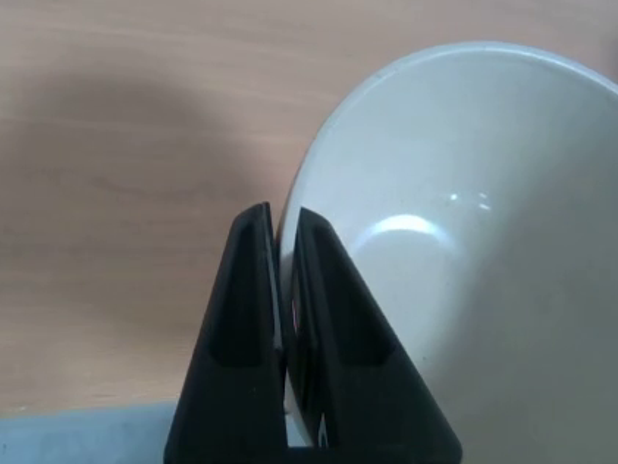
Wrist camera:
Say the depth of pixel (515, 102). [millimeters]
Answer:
about 160 millimeters
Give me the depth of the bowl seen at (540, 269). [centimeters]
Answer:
about 18.3 centimeters
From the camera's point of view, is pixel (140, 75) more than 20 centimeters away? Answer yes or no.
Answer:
yes
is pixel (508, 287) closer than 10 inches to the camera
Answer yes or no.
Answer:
yes
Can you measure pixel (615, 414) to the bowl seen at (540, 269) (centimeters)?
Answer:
about 5.0 centimeters
